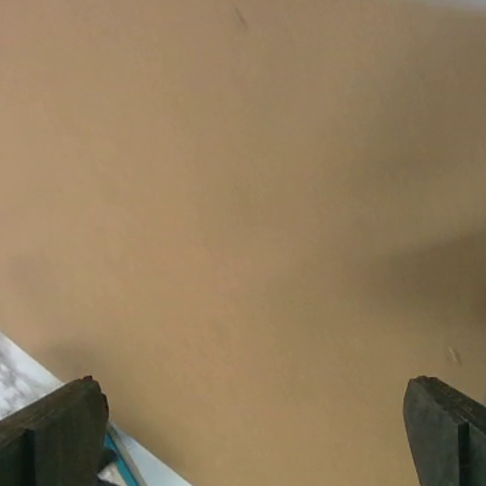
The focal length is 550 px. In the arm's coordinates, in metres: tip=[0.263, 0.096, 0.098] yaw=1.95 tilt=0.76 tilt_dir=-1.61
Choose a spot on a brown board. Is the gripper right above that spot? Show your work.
Brown board: at (260, 203)
Spot straight below the gripper: (384, 293)
Error right in the picture ≈ -0.056 m
Error up in the picture ≈ 0.020 m
Picture right, in the arm's axes = (cos(yaw), sin(yaw)) = (cos(1.95), sin(1.95)) = (-0.370, 0.929)
Picture up, in the arm's axes = (-sin(yaw), cos(yaw)) = (-0.929, -0.370)
Move = error right × picture right + error up × picture up = -0.056 × (-0.370, 0.929) + 0.020 × (-0.929, -0.370) = (0.002, -0.059) m
New position = tip + move = (0.263, 0.096) + (0.002, -0.059) = (0.265, 0.037) m
Distance to move = √(0.002² + (-0.059)²) = 0.059 m
Lined up (within 0.02 m)? 0.059 ≥ 0.02, so no
